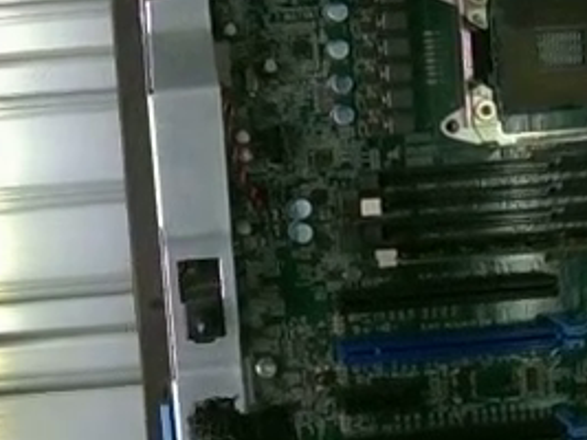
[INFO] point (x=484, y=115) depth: 359 mm.
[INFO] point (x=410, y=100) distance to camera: 351 mm.
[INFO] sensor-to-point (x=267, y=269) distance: 355 mm.
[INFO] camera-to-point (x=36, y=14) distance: 351 mm.
